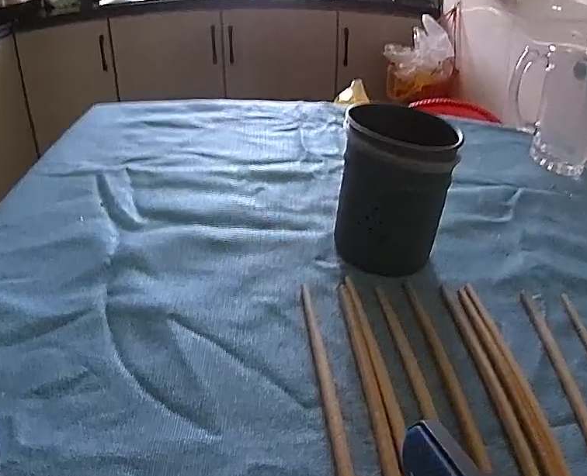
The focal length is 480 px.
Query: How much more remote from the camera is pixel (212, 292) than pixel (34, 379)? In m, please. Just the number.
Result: 0.078
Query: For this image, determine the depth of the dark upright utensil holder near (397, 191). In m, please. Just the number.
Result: 0.300
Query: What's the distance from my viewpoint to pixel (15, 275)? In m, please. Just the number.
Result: 0.304
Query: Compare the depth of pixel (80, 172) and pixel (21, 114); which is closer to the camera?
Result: pixel (80, 172)
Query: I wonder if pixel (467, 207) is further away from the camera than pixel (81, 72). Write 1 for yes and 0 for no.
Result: 0
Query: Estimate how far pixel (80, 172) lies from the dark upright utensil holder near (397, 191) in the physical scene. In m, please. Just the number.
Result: 0.313
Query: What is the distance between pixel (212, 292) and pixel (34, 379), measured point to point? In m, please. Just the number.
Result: 0.127
